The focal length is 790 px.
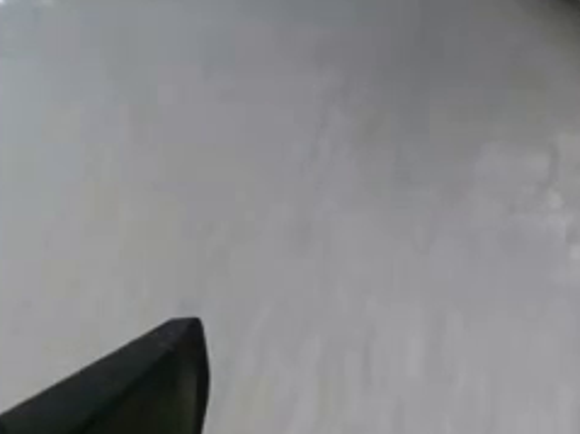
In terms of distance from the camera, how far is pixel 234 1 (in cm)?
35.8

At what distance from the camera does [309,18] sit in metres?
0.347

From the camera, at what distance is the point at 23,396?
27.0 centimetres

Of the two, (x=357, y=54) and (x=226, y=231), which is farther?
(x=357, y=54)

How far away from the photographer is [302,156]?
30.8 centimetres

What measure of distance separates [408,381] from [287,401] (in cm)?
4.0

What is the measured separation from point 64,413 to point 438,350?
196mm

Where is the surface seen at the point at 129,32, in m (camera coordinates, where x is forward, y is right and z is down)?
(0.355, -0.069, -0.081)

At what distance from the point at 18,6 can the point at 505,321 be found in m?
0.261

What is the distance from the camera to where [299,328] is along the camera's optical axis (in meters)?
0.270

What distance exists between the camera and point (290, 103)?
32.3 centimetres

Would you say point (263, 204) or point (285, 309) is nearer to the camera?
point (285, 309)

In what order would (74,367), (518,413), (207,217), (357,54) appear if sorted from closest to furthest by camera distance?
(518,413) < (74,367) < (207,217) < (357,54)

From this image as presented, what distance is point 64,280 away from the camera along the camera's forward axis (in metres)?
0.293

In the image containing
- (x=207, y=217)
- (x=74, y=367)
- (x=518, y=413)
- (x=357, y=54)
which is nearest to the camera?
(x=518, y=413)

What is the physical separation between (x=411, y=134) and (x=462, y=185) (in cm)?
3.1

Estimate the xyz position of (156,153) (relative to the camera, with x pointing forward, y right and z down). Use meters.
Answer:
(0.318, -0.051, -0.025)

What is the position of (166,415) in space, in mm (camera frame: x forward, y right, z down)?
(92, -14, 23)

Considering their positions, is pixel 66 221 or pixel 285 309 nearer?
pixel 285 309

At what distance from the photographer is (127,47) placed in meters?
0.350

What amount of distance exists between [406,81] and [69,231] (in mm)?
145

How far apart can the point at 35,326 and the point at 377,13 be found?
0.190 m

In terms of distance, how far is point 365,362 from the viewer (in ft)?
0.853
